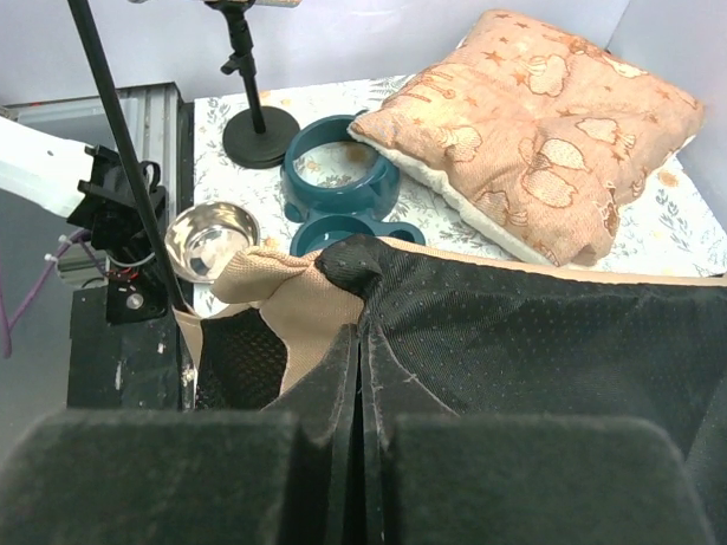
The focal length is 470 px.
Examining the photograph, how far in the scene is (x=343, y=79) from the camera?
794 mm

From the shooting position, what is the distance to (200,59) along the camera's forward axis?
71.1cm

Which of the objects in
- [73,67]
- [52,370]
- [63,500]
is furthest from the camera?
[73,67]

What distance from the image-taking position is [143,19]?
645 millimetres

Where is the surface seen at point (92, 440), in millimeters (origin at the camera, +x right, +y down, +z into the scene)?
(-20, 12, 33)

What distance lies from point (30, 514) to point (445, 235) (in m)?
0.596

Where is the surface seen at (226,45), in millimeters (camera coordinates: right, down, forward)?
(-207, -343, 699)

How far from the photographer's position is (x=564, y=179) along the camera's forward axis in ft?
1.739

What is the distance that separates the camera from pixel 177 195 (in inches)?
25.28

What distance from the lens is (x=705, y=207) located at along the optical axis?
25.04 inches

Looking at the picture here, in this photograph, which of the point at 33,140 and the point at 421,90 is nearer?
the point at 33,140

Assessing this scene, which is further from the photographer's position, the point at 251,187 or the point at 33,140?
the point at 251,187

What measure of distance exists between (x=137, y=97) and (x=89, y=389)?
46.7cm

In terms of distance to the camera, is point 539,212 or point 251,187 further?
point 251,187

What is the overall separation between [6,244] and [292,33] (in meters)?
0.496

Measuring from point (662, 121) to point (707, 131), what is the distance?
0.114m

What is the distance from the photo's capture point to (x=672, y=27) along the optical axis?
0.673m

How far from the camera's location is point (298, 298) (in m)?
0.166

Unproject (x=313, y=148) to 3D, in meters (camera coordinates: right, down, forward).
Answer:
(-0.072, -0.180, 0.675)

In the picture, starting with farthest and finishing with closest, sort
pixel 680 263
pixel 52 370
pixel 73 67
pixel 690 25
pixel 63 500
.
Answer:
1. pixel 73 67
2. pixel 690 25
3. pixel 680 263
4. pixel 52 370
5. pixel 63 500

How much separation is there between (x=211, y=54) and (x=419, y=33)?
1.080 ft

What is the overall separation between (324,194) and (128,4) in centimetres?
38.4

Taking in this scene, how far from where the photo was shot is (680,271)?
0.587m
